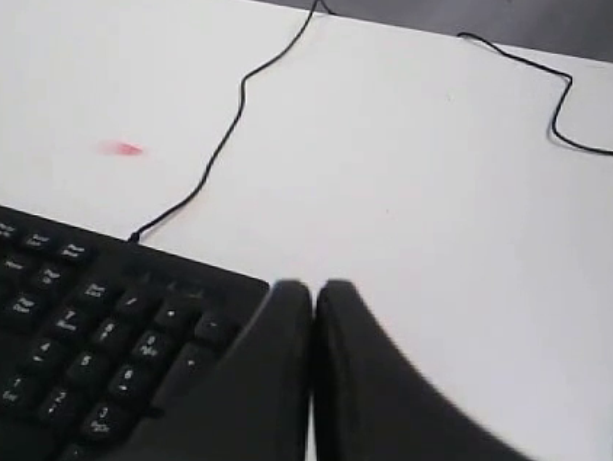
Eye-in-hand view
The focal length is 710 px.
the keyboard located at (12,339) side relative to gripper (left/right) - Left
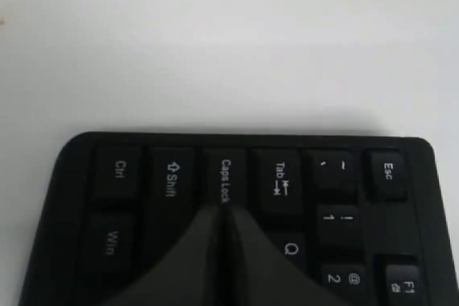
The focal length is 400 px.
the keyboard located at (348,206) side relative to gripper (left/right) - Right
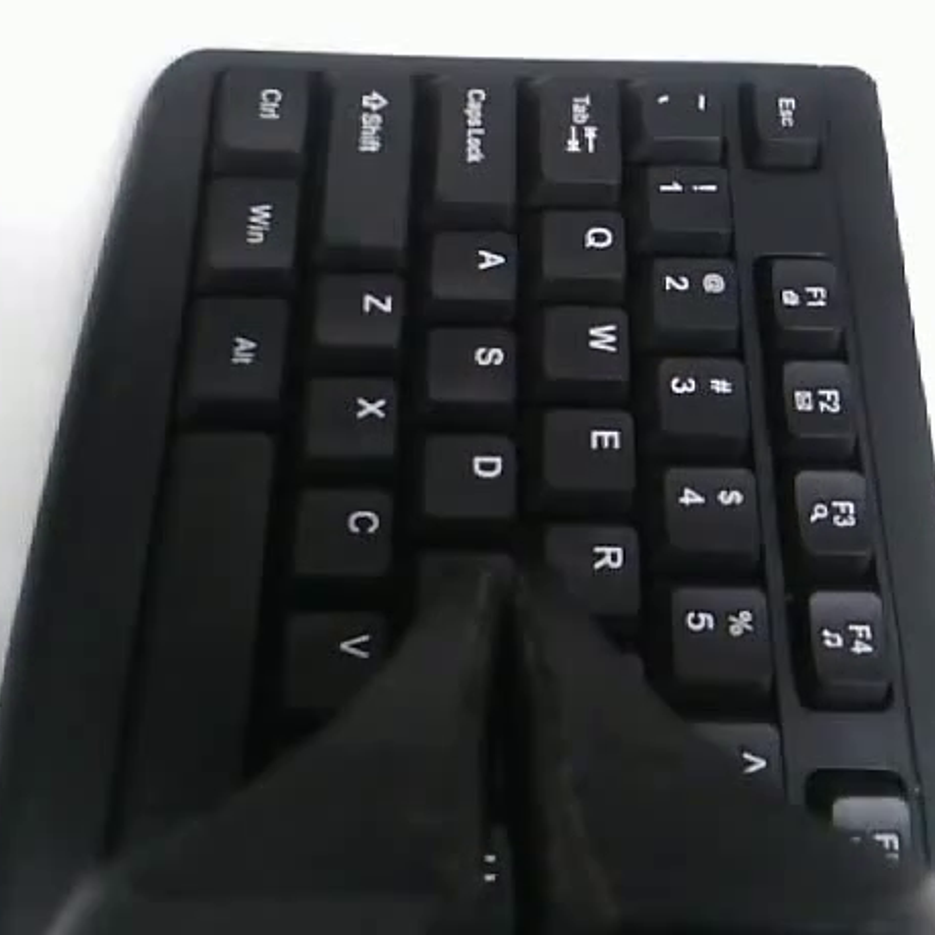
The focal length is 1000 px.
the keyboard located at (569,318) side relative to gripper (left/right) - Right
